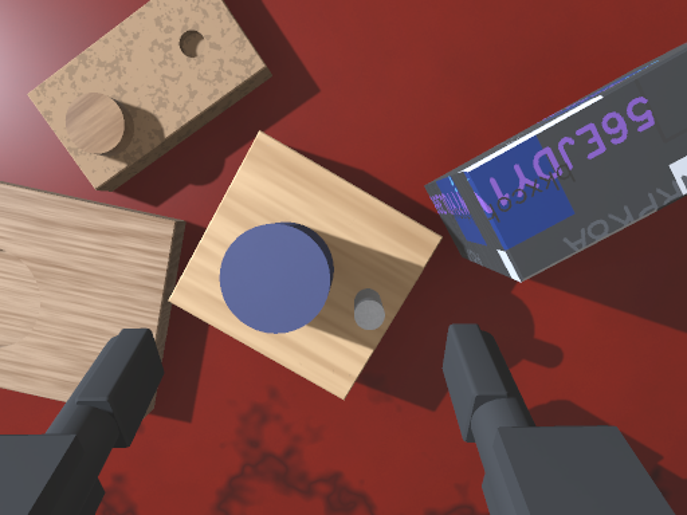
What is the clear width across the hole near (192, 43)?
0.010m
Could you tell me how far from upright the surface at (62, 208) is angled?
90°
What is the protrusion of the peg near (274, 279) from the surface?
0.024m
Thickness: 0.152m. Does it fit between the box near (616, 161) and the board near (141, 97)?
no
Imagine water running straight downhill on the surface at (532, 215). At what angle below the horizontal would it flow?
0°
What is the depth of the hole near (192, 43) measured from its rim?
0.003m
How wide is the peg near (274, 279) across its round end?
0.035m
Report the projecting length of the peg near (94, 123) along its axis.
0.007m
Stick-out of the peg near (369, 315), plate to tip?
0.021m
